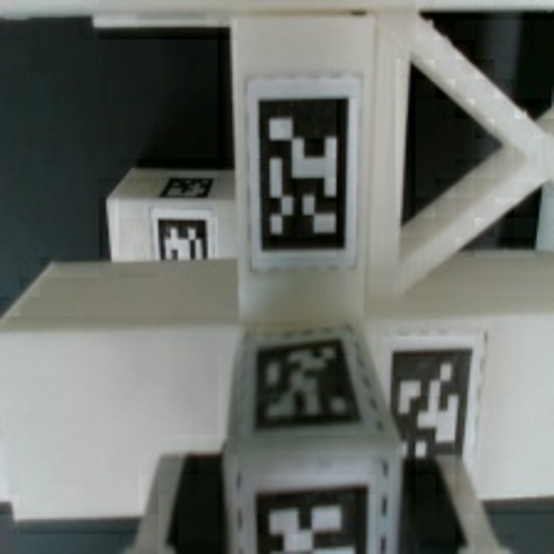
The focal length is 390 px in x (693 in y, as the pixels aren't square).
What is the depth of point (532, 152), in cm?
9.6
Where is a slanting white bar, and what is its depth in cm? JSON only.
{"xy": [505, 176], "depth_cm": 9.7}
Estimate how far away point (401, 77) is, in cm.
9.2
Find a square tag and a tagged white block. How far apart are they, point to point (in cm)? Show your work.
Square tag: at (302, 134), depth ~ 8.6 cm
Tagged white block: at (312, 451), depth ~ 6.2 cm
Gap in the image plane ~ 3.3 cm
Depth gap = 8.6 - 6.2 = 2.4 cm
Straight-line distance = sqrt(gap in the image plane**2 + depth gap**2) = sqrt(3.3**2 + 2.4**2) = 4.1 cm
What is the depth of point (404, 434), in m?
0.100
